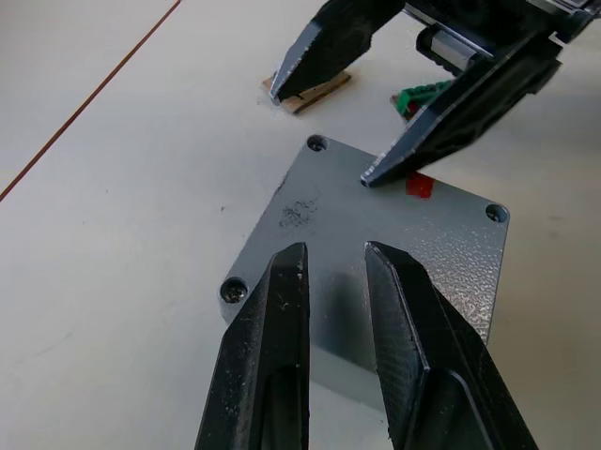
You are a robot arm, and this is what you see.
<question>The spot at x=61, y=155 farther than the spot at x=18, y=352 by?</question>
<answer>about 4.8 cm</answer>
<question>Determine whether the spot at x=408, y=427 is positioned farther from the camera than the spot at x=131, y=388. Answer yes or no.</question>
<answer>no</answer>
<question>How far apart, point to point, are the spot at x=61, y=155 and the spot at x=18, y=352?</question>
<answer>about 9.9 cm</answer>
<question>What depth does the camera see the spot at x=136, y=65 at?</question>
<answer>about 22.9 cm</answer>
